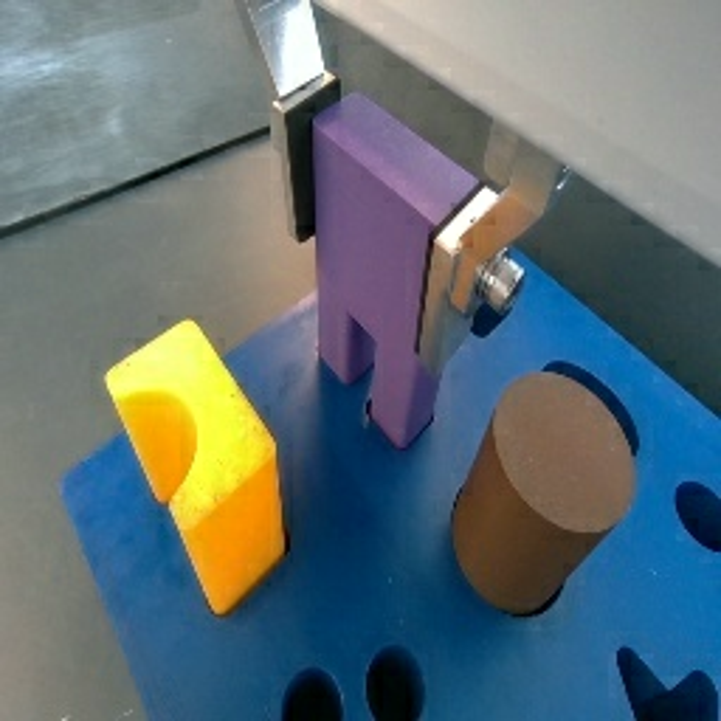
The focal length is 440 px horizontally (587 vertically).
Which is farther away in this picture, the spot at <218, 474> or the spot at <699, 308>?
I think the spot at <699, 308>.
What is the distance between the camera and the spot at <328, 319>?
Estimated at 17.4 cm.
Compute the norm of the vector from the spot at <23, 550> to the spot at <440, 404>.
Roughly 19.5 cm.
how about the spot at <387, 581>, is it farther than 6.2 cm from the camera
yes
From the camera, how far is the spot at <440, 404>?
Maybe 18.5 cm.
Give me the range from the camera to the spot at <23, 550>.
Close to 19.9 cm.
